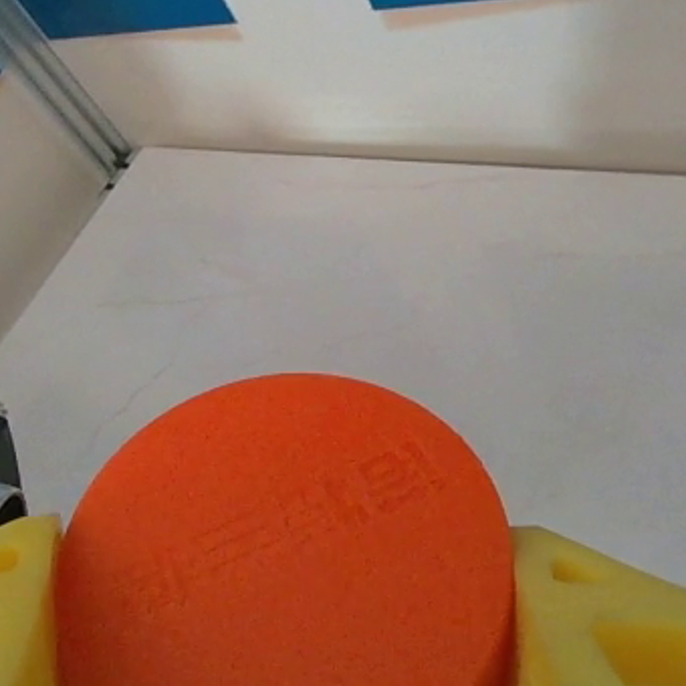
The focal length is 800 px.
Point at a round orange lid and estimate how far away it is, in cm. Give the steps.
Position in the image: (289, 588)
Endpoints: (57, 575), (511, 575)
Apparent size = 511 − 57 = 454 px
Actual size ≈ 4.7 cm
Depth = focal length × actual size ÷ apparent size = 800 × 4.7 ÷ 454 = 8.3 cm
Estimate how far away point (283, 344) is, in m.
0.56
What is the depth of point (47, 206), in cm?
83.1
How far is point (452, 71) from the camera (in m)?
0.54
